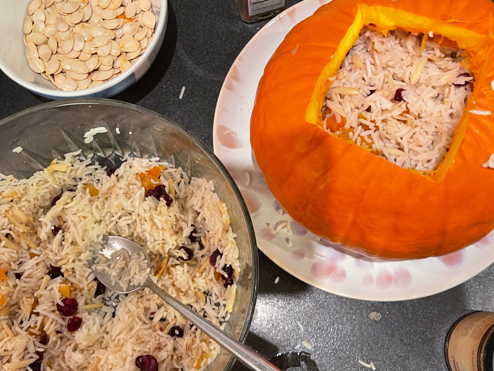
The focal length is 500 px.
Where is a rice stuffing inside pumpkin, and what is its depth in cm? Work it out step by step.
Pixel: (399, 97)
Edges: (325, 105), (471, 89)
Size in pixels = sqrt((471 - 325)^2 + (105 - 89)^2) = 147 px
Physical size ≈ 11.5 cm
Distance from the camera = focal length * physical size / size in pixels = 500 * 11.5 / 147 = 39.1 cm
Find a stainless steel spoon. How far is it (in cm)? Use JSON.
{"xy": [190, 315], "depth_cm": 40.8}
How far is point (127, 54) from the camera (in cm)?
52.5
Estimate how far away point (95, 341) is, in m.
0.458
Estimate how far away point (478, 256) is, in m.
0.468
